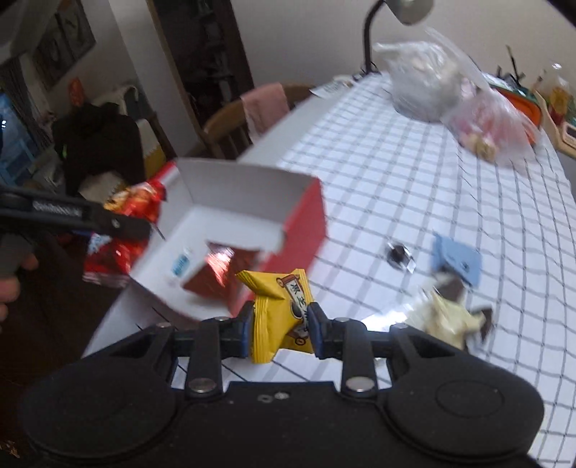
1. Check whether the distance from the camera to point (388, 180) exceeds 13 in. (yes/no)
Yes
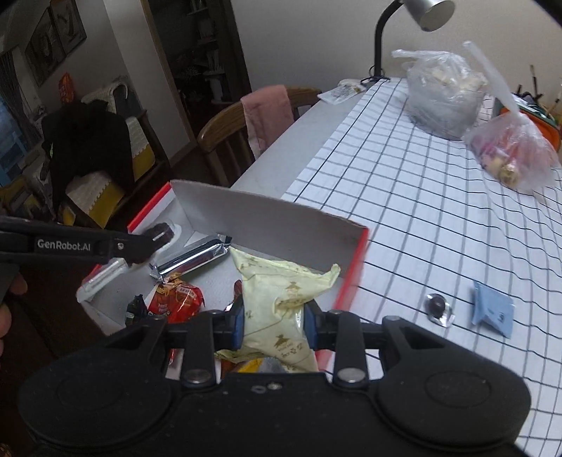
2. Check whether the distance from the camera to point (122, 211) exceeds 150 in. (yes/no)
No
